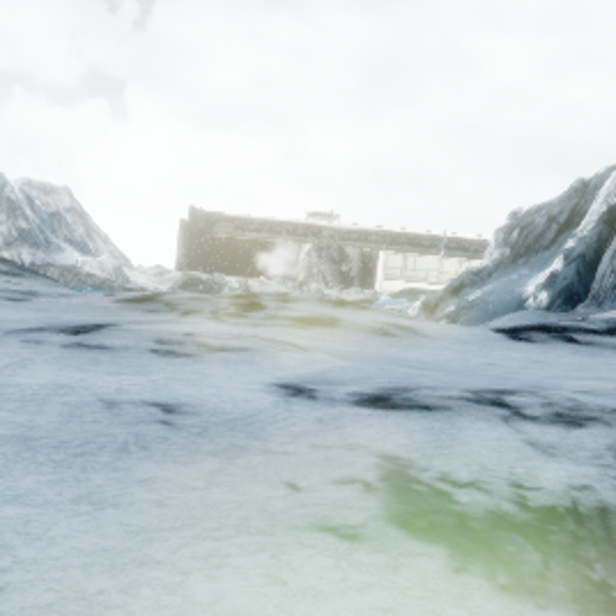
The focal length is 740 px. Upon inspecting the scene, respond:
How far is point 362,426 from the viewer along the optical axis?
2.40 meters

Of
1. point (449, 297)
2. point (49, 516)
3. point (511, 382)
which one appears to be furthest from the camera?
point (449, 297)

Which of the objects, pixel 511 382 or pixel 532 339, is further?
pixel 532 339

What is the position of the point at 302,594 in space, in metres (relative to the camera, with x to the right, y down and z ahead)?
(-0.01, 0.51, 1.25)

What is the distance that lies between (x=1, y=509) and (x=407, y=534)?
2.82ft

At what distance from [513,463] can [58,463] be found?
4.08ft

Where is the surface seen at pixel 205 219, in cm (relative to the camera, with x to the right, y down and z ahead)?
(-724, -602, 5389)

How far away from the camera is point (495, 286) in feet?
50.5

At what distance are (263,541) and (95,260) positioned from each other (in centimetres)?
3765

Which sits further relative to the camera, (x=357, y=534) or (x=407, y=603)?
(x=357, y=534)

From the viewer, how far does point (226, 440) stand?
2215 mm

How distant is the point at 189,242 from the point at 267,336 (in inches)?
1861

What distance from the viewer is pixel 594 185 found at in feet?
54.9

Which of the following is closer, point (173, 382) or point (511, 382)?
point (173, 382)

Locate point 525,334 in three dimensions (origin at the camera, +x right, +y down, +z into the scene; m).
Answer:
(2.27, 0.31, 7.63)

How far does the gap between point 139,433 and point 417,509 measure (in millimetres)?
993

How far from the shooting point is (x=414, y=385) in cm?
347

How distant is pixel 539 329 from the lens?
25.5ft

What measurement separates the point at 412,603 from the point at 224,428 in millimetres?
1185

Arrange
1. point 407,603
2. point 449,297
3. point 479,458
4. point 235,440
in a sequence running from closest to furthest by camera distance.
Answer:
point 407,603
point 479,458
point 235,440
point 449,297

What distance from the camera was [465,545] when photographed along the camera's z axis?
1.47 metres

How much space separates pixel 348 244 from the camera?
50.3 metres

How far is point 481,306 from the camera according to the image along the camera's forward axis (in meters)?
14.9
